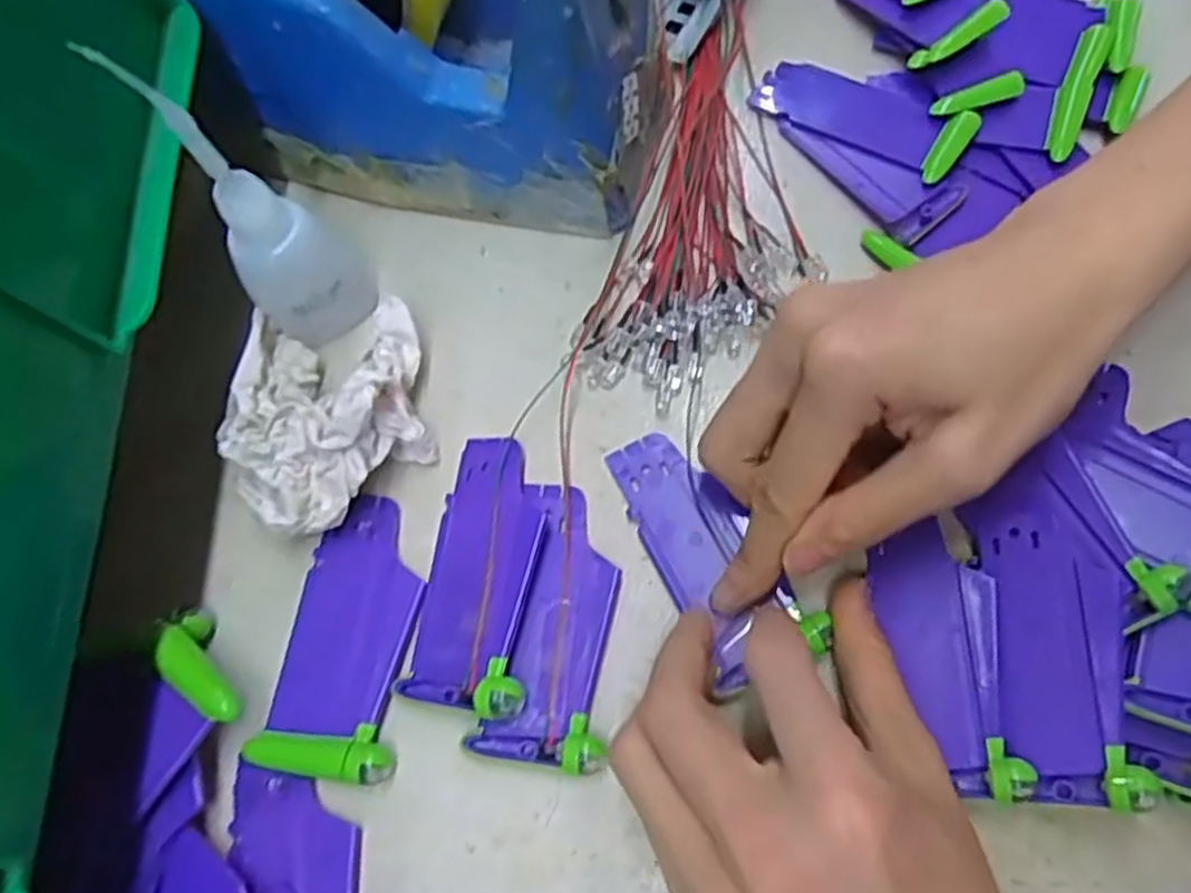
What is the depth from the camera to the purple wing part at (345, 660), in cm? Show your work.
Edge pixels: (392, 500), (288, 776)
True size parallel to the image plane ≈ 9.3 cm
Size in pixels = sqrt((392 - 288)^2 + (776 - 500)^2) = 295 px
Focal length ≈ 820 px
Depth = focal length * true size / size in pixels = 820 * 9.3 / 295 = 25.9 cm
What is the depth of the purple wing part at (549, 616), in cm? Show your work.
Edge pixels: (577, 487), (494, 758)
True size parallel to the image plane ≈ 8.9 cm
Size in pixels = sqrt((577 - 494)^2 + (758 - 487)^2) = 283 px
Depth = focal length * true size / size in pixels = 820 * 8.9 / 283 = 25.8 cm
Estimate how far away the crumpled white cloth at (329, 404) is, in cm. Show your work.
Edge pixels: (262, 316), (262, 524)
True size parallel to the image plane ≈ 6.7 cm
Size in pixels = 524 - 316 = 208 px
Depth = focal length * true size / size in pixels = 820 * 6.7 / 208 = 26.4 cm
